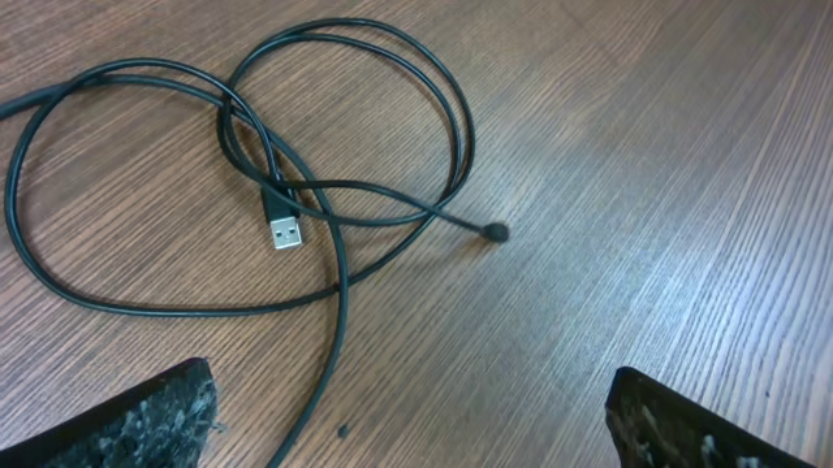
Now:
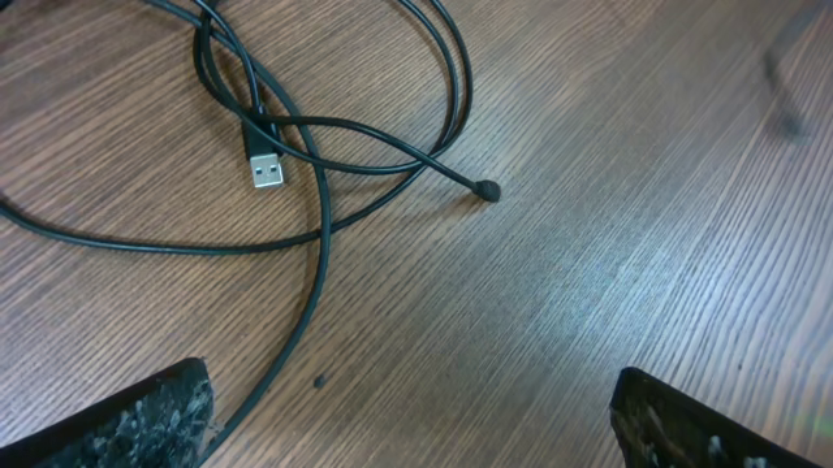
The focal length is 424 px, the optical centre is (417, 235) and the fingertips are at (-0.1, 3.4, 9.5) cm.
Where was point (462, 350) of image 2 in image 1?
[480, 393]
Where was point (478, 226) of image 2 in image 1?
[488, 270]
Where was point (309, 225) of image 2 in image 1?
[327, 280]
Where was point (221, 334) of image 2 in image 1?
[249, 390]
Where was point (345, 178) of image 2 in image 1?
[359, 232]
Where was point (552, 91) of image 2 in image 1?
[551, 133]
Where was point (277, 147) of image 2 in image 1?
[295, 208]
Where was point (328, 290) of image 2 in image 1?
[348, 341]
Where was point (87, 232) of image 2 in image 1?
[126, 301]
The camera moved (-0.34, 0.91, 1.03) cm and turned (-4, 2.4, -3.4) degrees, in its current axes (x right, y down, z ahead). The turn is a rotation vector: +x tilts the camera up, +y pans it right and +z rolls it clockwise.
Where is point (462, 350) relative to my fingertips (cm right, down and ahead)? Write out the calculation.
In image 1: (480, 393)
Lens distortion: small, but the point shifts too little to triangulate reliably
Depth ≈ 19.9 cm
Right of the camera = (x - centre x) × depth / focal length = (462 - 417) × 19.9 / 424 = 2.1 cm
Down from the camera = (y - centre y) × depth / focal length = (350 - 235) × 19.9 / 424 = 5.4 cm
From the fingertips = (right, down, depth) - fingertips = (2.1, 5.4, 19.9) - (-0.1, 3.4, 9.5) = (2.2, 2.0, 10.4) cm
Would the fingertips close on that exact spot? no
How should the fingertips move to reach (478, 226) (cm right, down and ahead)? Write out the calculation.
In image 1: (488, 270)
Lens distortion: small
With the camera's turn undone = (488, 270) rotated by (4, -2.4, 3.4) degrees = (468, 244)
Shift in y = 244 - 226 = 18 px
Pixels from centre = 244 - 235 = 9 px
Depth = (focal length × move down - pixels from centre × move ahead) / shift = (424 × 0.91 - 9 × 1.03) / 18 = (385.84 - 9.27) / 18 = 376.57 / 18 = 20.9 cm
Right of the camera = (x - centre x) × depth / focal length = (478 - 417) × 20.9 / 424 = 3.0 cm
Down from the camera = (y - centre y) × depth / focal length = (226 - 235) × 20.9 / 424 = -0.4 cm
From the fingertips = (right, down, depth) - fingertips = (3.0, -0.4, 20.9) - (-0.1, 3.4, 9.5) = (3.1, -3.8, 11.4) cm
Would the fingertips close on that exact spot? no
